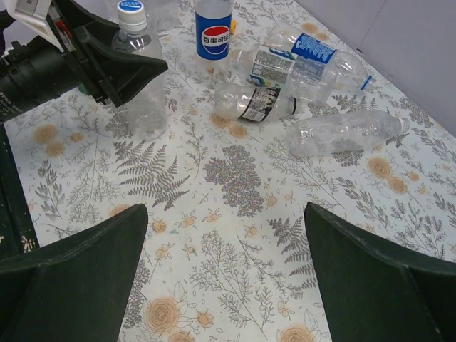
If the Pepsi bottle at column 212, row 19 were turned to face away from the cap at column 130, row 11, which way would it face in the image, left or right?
right
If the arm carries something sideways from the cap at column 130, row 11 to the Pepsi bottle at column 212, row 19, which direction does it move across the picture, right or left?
right
